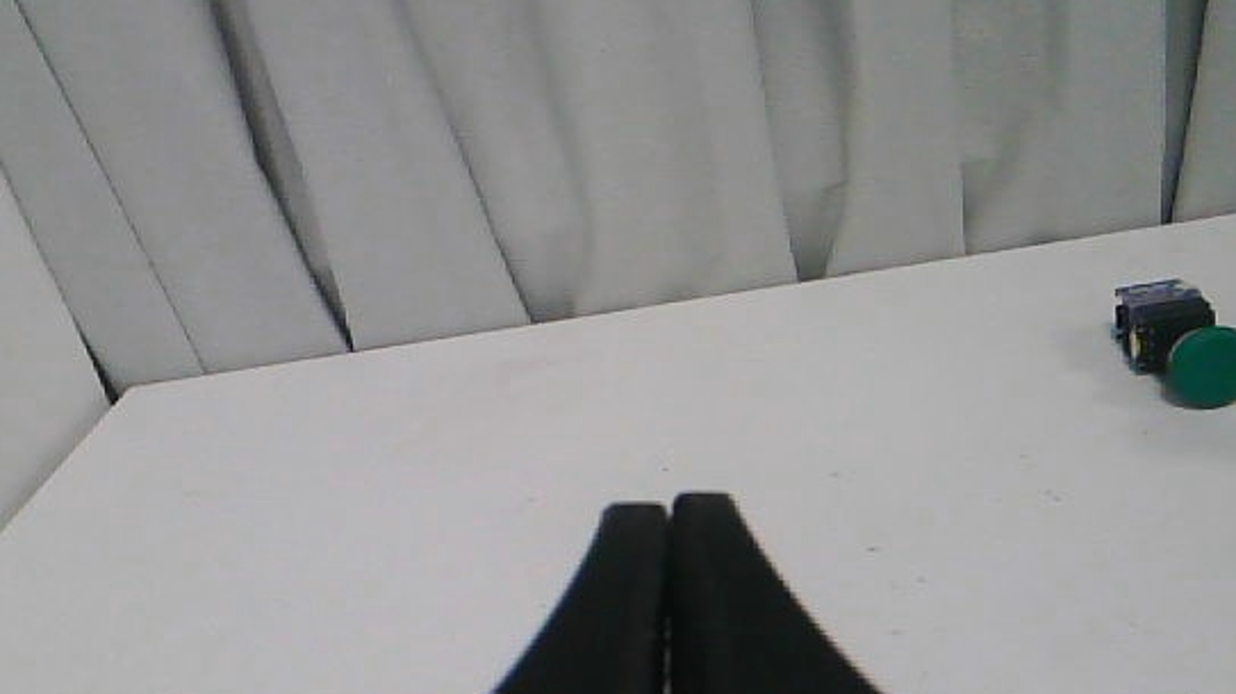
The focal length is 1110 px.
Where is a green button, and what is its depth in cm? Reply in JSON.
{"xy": [1216, 360], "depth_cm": 49.4}
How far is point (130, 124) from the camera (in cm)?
62.7
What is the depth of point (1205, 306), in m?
0.53
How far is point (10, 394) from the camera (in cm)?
63.2
